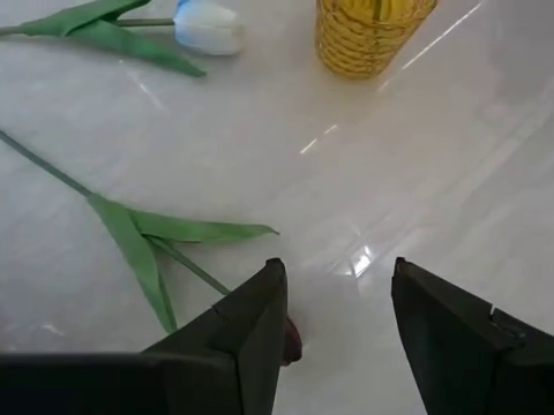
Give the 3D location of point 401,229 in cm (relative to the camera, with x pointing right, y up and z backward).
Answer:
(8.8, -1.6, -25.7)

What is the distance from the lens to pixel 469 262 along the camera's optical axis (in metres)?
0.25

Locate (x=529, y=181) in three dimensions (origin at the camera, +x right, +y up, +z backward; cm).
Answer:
(18.9, 2.0, -26.4)

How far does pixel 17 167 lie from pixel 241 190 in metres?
0.15

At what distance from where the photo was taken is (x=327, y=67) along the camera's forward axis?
272 millimetres

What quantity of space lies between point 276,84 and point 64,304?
0.20 metres

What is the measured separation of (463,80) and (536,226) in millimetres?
123

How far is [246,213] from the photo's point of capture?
0.845ft

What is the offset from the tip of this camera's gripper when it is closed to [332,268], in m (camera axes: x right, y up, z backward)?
(0.019, -0.021, -0.145)

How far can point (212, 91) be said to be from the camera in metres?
0.27

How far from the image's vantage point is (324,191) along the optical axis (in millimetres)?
261

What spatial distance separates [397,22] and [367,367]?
21.3 centimetres

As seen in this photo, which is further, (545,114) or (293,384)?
(545,114)

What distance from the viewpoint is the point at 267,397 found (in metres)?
0.08

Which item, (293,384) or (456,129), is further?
(456,129)

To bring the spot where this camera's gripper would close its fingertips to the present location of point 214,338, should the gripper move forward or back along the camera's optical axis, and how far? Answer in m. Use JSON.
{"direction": "back", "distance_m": 0.045}

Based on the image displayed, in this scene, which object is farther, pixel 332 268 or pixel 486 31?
pixel 486 31

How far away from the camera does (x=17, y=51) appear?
0.27 meters

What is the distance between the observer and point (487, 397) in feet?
0.19

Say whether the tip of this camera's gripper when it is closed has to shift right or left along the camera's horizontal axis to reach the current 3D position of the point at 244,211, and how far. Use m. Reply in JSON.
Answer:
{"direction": "left", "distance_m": 0.041}

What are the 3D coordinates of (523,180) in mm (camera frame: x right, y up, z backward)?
(184, 20, -264)

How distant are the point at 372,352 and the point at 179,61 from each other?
0.24 m

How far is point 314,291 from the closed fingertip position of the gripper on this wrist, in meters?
0.15

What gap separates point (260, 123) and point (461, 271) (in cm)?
17.6

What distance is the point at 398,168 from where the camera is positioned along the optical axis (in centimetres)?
26.4
